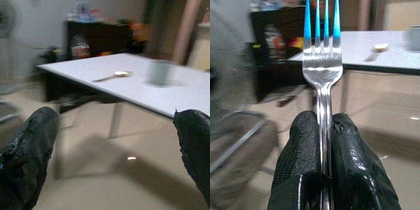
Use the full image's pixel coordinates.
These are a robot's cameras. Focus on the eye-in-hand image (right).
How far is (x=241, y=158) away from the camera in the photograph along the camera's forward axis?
0.660 m

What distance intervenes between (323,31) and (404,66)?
0.500 m

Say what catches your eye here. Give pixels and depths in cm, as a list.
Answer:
- fork (323, 56): 12.1 cm

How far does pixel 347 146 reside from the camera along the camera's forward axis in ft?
0.216

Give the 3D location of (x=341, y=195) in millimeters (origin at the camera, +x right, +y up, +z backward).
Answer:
(9, -31, -61)

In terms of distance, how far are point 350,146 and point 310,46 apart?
0.082 m

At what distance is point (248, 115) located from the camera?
86.4 cm

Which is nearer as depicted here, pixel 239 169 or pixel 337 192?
pixel 337 192

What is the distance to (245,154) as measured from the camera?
2.220 ft

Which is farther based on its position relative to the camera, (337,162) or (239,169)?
(239,169)

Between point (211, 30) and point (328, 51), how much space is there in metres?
0.585

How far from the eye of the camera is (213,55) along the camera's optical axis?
564 millimetres

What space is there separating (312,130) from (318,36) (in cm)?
7.6

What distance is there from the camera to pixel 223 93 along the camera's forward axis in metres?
0.609

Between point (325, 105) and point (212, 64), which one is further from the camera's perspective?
point (212, 64)

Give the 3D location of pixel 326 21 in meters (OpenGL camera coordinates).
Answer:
(0.008, 0.059, -0.126)

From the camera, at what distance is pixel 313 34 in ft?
0.428

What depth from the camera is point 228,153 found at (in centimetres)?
64.9
